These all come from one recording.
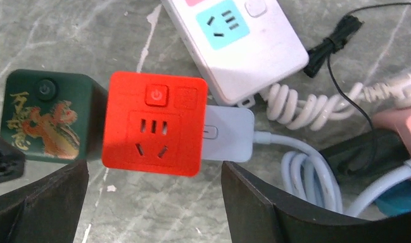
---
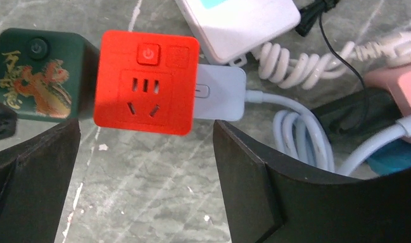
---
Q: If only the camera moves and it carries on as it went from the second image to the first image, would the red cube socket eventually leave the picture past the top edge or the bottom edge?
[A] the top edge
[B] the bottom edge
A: [B] the bottom edge
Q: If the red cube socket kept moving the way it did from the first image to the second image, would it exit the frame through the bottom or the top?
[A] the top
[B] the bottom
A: [A] the top
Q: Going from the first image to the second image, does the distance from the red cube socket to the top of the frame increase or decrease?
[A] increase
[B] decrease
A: [B] decrease
